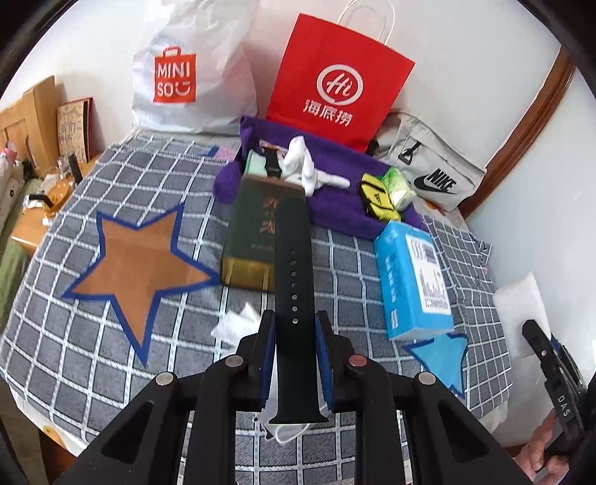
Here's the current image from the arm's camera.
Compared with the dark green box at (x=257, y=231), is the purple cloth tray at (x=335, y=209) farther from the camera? yep
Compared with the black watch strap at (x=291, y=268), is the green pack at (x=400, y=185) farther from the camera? yep
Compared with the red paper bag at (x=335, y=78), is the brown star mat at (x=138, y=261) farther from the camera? nope
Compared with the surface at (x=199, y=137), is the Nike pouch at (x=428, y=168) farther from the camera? yep
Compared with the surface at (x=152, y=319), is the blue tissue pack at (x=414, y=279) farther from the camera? yep
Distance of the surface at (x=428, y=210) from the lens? Around 487 millimetres.
